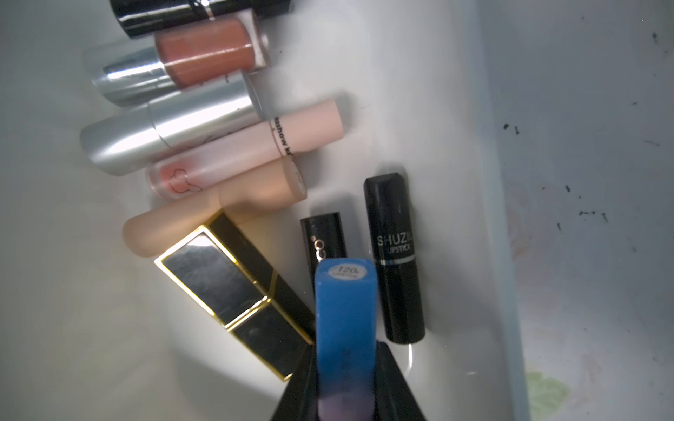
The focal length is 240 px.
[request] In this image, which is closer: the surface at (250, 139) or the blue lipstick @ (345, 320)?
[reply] The closer one is the blue lipstick @ (345, 320).
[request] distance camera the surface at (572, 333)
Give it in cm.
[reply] About 14 centimetres from the camera.
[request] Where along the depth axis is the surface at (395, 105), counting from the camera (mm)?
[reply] About 123 millimetres.
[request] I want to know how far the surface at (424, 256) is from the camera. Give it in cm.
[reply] Roughly 13 centimetres.
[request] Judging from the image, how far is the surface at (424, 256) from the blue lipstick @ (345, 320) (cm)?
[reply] My estimate is 8 centimetres.
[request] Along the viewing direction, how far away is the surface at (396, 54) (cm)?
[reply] 12 centimetres, roughly.
